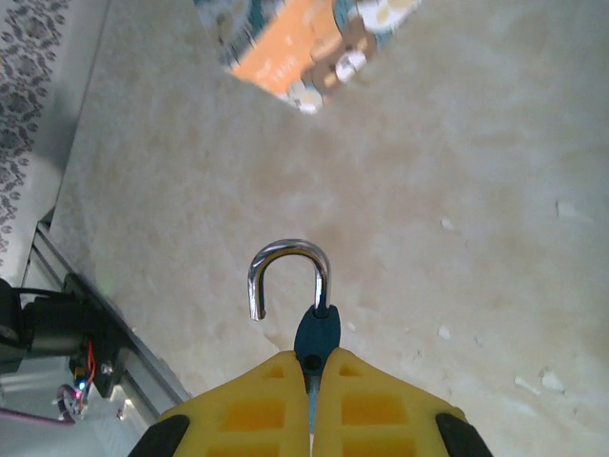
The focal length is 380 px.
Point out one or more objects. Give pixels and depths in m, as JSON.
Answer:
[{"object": "tiny padlock", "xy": [316, 328], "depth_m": 0.099}]

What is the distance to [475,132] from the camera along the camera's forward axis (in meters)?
0.190

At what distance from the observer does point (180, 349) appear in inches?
12.91

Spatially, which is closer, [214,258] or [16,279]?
[214,258]

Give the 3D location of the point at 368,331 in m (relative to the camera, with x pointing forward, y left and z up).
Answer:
(0.213, -0.036, -0.057)

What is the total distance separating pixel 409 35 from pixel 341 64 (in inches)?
1.72

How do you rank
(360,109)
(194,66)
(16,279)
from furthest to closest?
(16,279), (194,66), (360,109)

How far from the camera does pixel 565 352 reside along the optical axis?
15.4cm

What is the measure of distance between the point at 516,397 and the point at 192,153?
12.54 inches

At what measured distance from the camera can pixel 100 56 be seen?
0.570 m

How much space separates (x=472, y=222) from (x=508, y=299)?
40mm

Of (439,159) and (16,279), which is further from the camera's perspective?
(16,279)

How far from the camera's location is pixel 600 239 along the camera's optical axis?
0.152 metres

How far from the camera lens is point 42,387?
550 millimetres

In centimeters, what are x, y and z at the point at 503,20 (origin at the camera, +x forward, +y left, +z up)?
(18.8, -10.1, 10.8)

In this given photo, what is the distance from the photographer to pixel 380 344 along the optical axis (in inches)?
8.18

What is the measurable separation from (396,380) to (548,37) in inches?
7.23

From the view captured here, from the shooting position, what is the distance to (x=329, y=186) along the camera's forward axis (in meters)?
0.247
